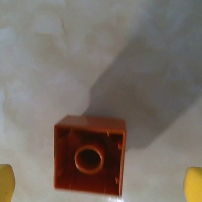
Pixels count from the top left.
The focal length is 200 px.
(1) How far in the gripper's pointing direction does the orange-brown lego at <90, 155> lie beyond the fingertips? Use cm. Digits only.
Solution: 0.7
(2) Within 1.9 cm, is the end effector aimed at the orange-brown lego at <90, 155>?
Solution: Yep
